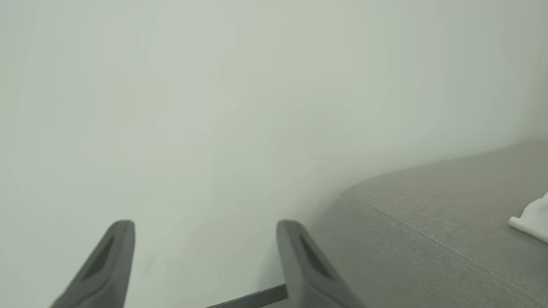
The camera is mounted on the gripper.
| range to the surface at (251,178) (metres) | 0.620 |
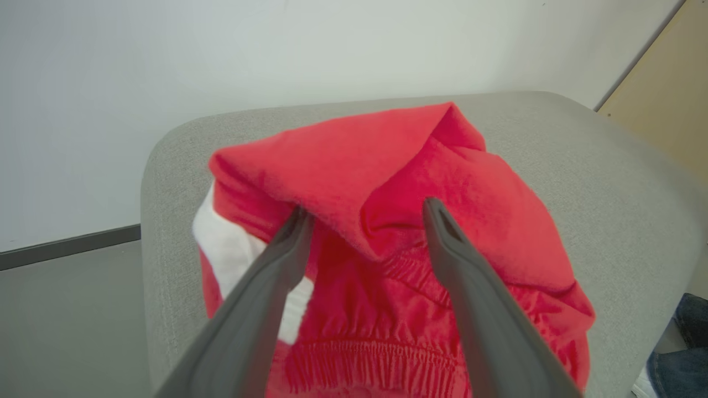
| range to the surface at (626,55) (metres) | 0.803 |
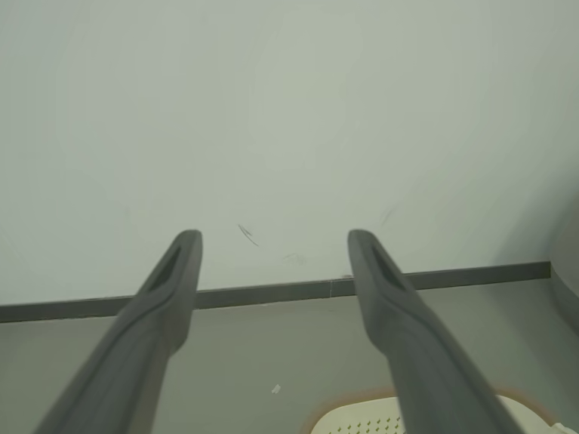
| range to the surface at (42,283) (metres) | 0.711 |
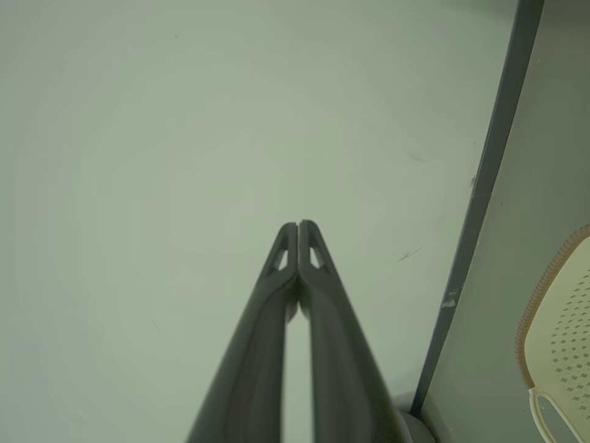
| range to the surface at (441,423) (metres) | 1.022 |
